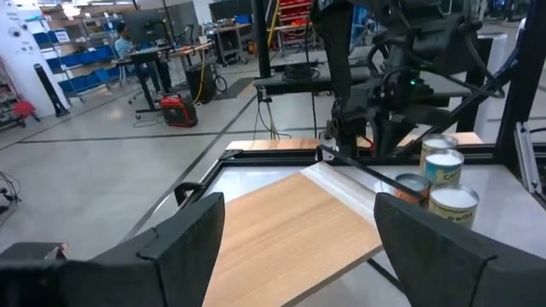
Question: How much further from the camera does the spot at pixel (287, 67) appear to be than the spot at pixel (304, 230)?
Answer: roughly 77.7 cm

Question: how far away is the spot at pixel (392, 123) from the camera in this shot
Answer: roughly 46.0 cm

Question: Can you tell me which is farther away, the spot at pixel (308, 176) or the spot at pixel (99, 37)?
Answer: the spot at pixel (99, 37)

